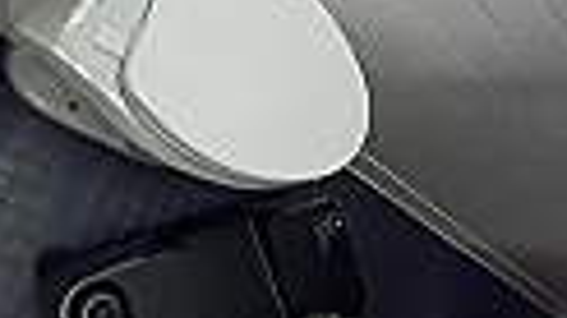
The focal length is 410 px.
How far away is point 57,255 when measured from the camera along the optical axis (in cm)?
83.5

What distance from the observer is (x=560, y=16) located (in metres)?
0.608

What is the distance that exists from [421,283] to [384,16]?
1.085 meters

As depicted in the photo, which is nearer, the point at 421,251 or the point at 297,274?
the point at 297,274

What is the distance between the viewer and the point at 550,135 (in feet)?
2.685

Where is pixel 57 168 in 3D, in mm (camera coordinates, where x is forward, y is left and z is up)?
(856, 490, -20)

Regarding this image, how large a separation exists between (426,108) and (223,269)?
0.532 meters

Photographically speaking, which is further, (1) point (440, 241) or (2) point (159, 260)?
(1) point (440, 241)

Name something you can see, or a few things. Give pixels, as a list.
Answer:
- shut lid [242, 57]

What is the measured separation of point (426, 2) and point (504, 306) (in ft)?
5.301

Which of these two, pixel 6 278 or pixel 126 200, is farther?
pixel 126 200

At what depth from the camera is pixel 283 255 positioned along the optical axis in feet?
2.883

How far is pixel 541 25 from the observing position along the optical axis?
0.630m

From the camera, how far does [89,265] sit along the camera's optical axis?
0.687 m

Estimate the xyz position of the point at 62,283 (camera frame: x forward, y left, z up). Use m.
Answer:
(0.668, 0.378, -0.213)

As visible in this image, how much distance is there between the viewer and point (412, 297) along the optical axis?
1.470 m

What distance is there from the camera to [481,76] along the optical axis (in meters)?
0.751

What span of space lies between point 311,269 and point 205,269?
245mm
